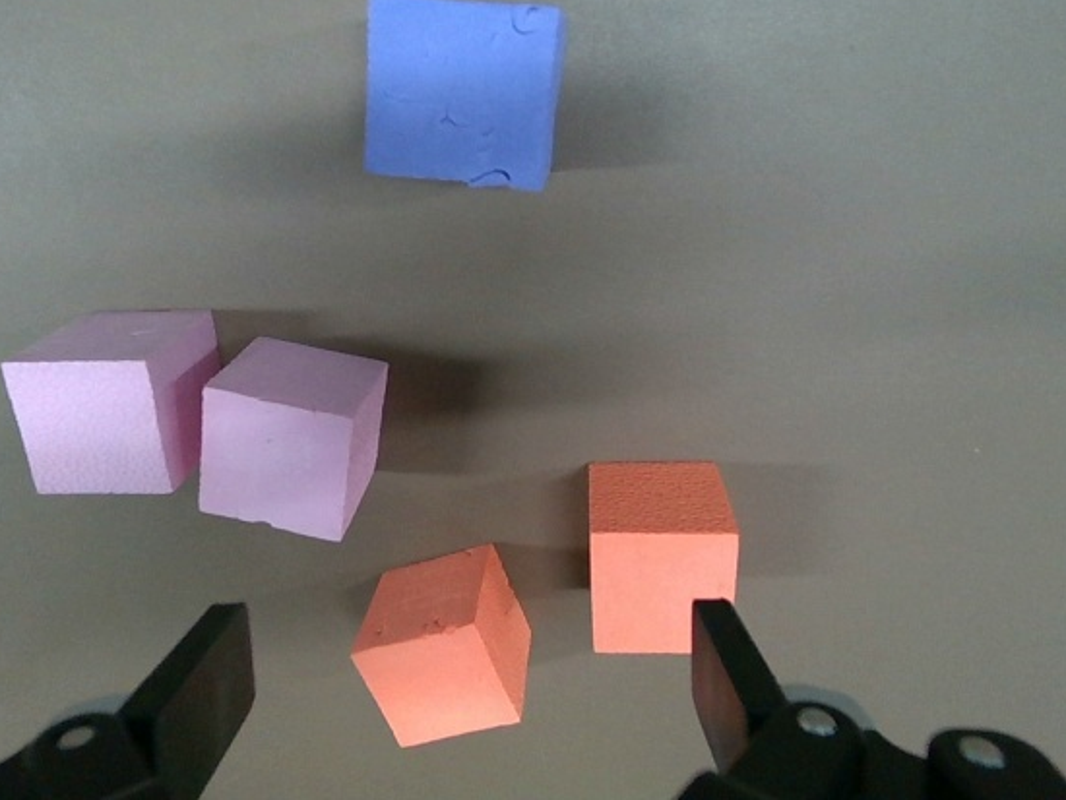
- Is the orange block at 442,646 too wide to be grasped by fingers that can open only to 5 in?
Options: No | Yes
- No
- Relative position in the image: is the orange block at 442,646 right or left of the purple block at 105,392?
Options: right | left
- right
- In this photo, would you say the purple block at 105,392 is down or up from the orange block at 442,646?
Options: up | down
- up
